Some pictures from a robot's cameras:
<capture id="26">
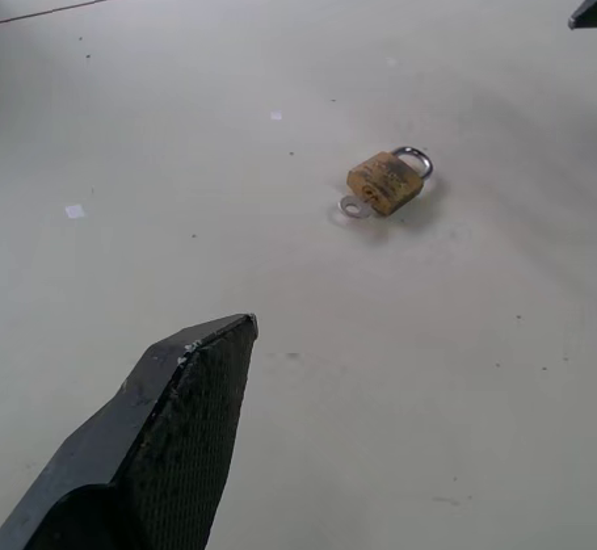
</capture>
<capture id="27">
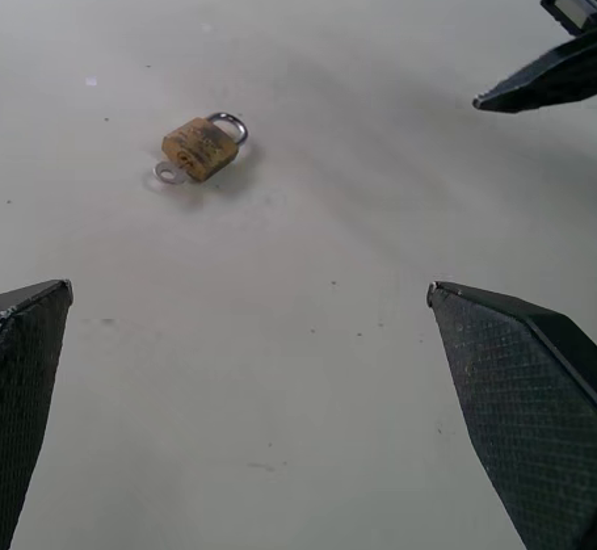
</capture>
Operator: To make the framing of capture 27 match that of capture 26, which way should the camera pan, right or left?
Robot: left
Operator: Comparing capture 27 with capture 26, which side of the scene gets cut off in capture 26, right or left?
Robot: right
